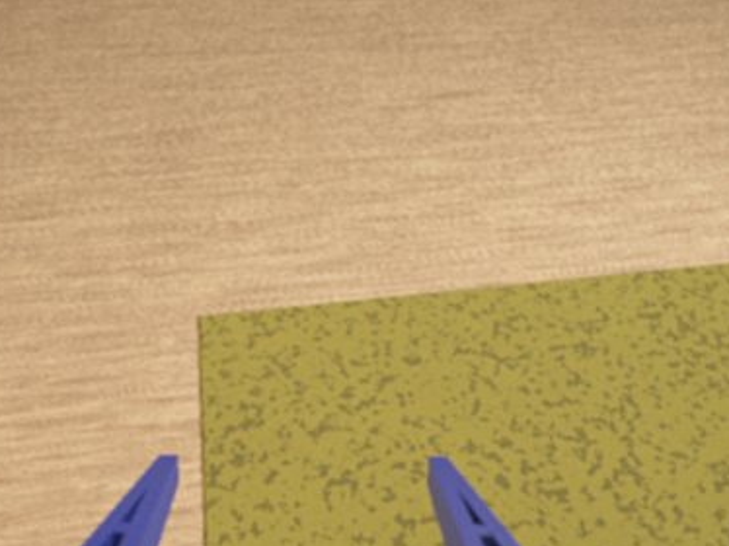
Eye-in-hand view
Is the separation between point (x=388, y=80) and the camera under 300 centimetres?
Yep.
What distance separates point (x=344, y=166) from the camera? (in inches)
77.0 inches.
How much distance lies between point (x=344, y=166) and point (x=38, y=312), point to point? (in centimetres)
87.2 centimetres.
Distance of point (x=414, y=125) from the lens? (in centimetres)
213.2 centimetres.
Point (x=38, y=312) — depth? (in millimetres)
1494 millimetres.
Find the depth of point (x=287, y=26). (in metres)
2.637 metres.
